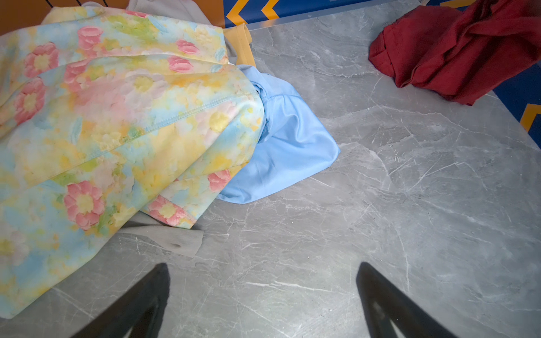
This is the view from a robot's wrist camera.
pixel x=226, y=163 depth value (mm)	231
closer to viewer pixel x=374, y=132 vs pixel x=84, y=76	pixel x=84, y=76
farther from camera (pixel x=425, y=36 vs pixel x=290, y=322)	pixel x=425, y=36
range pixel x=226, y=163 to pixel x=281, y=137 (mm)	122
